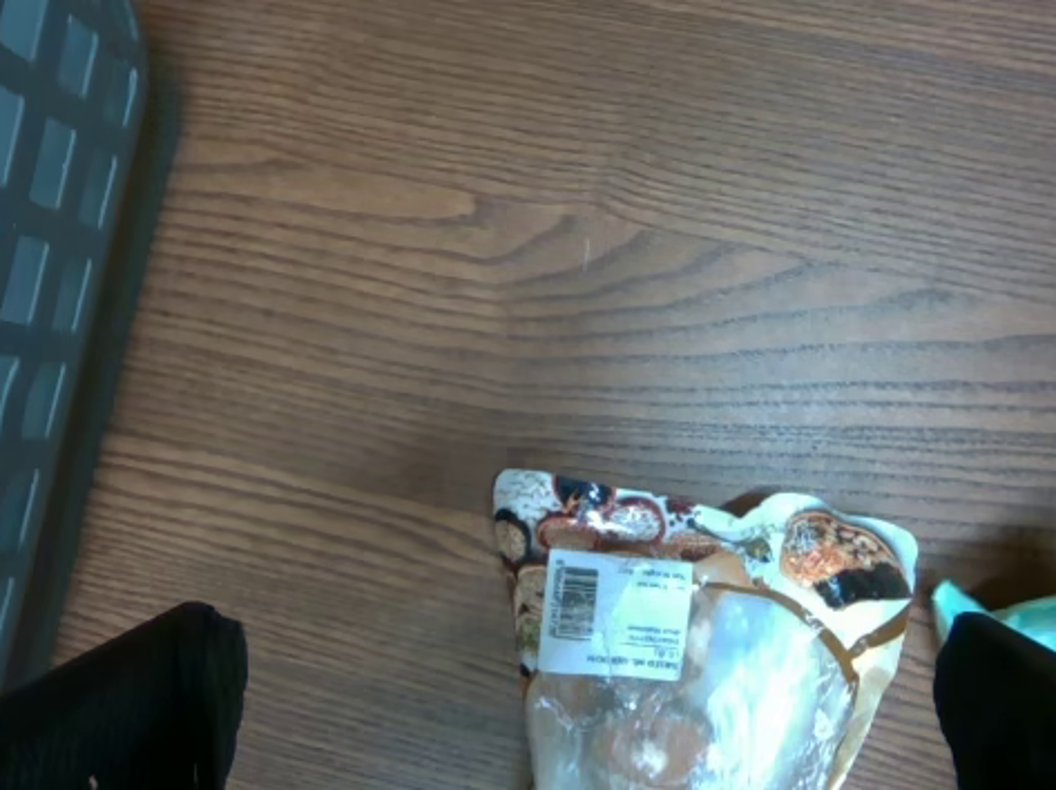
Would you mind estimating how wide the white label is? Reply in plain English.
The breadth of the white label is about 0.046 meters.
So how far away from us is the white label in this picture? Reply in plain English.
The white label has a depth from the camera of 0.240 meters.
